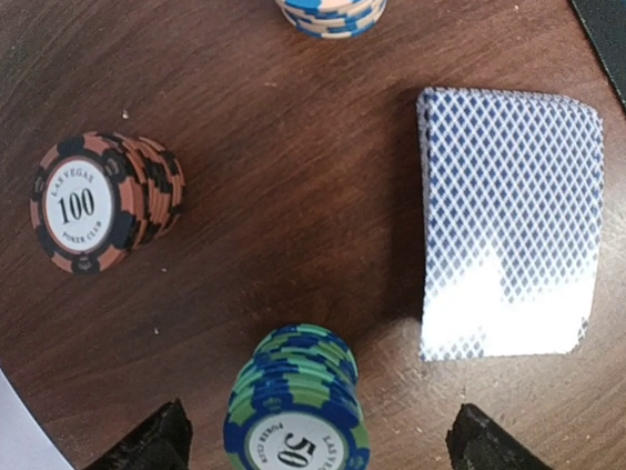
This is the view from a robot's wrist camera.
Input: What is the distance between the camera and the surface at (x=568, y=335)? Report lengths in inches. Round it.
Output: About 4 in.
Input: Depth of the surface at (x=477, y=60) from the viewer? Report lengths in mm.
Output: About 119 mm.
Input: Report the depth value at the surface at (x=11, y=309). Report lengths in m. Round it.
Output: About 0.14 m.
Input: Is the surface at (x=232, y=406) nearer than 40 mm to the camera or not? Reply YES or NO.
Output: NO.
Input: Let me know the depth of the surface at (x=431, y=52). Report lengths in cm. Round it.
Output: About 12 cm.
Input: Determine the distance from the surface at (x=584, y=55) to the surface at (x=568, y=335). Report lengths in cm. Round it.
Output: About 11 cm.
